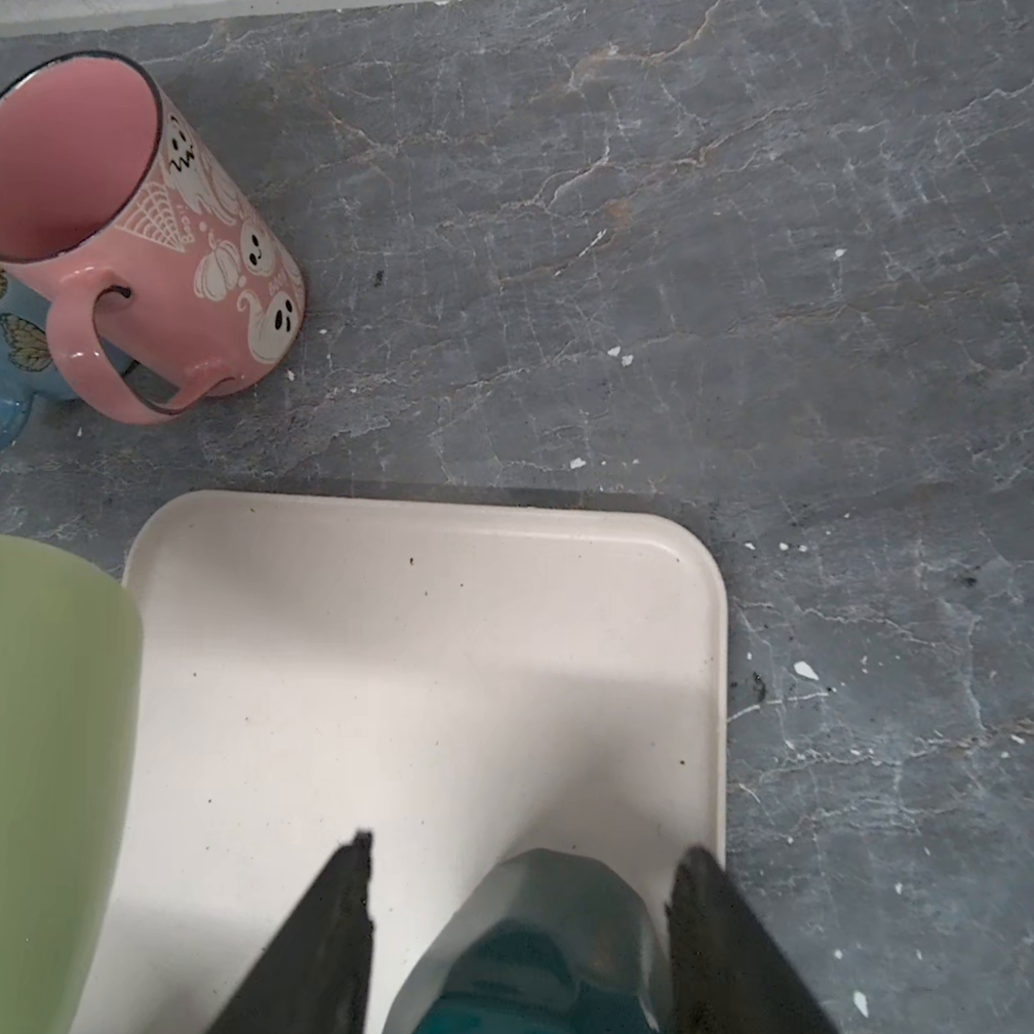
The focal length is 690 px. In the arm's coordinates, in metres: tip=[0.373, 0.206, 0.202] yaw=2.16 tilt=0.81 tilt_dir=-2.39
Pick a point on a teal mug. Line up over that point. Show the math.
Teal mug: at (530, 987)
Going straight down, the gripper lands at: (610, 792)
Offset right in the image ≈ -0.014 m
Offset up in the image ≈ -0.036 m
Image right, in the arm's axes = (cos(yaw), sin(yaw)) = (cos(2.16), sin(2.16)) = (-0.556, 0.831)
Image up, in the arm's axes = (-sin(yaw), cos(yaw)) = (-0.831, -0.556)
Move = offset right * image right + offset up * image up = -0.014 * (-0.556, 0.831) + (-0.036) * (-0.831, -0.556) = (0.038, 0.008) m
Target = tip + move = (0.373, 0.206) + (0.038, 0.008) = (0.411, 0.214) m
Distance to move = sqrt(0.038^2 + 0.008^2) = 0.039 m
Lined up before moving (within 0.02 m)? 0.039 >= 0.02, so no
